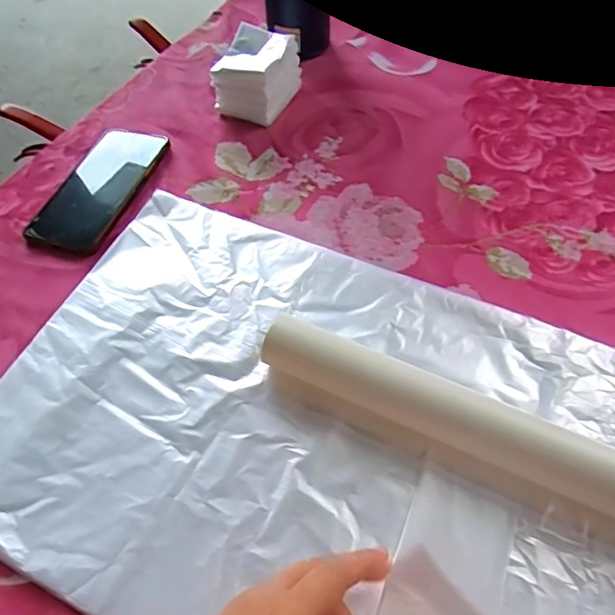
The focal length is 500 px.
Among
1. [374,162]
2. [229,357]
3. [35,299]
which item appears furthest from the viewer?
[374,162]

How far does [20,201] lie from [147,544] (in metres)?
0.364

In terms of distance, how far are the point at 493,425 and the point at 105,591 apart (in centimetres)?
26.6

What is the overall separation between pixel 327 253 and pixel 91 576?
0.288 m

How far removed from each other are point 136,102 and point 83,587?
49.3 cm

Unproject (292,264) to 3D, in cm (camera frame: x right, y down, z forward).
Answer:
(-1.3, -3.7, 42.8)

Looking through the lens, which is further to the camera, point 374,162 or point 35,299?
point 374,162

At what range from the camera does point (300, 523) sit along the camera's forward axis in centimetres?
31.6

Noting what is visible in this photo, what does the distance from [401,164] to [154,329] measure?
0.286 metres

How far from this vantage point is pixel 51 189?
1.637ft

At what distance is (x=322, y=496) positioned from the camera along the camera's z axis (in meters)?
0.325

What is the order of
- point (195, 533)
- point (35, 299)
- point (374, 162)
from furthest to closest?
1. point (374, 162)
2. point (35, 299)
3. point (195, 533)

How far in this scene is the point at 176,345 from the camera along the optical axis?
1.280 ft

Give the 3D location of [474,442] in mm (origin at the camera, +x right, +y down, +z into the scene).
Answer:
(113, 91, 339)

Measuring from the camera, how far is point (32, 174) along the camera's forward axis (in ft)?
1.692

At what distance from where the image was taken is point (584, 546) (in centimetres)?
30.4

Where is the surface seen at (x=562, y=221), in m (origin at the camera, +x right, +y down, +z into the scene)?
(0.232, -0.078, 0.456)

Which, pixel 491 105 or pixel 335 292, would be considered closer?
pixel 335 292

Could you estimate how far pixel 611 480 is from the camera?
1.034ft

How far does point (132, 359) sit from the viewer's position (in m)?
0.384

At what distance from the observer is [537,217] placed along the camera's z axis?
1.506ft

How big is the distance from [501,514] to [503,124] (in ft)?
1.304

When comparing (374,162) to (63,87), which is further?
(63,87)
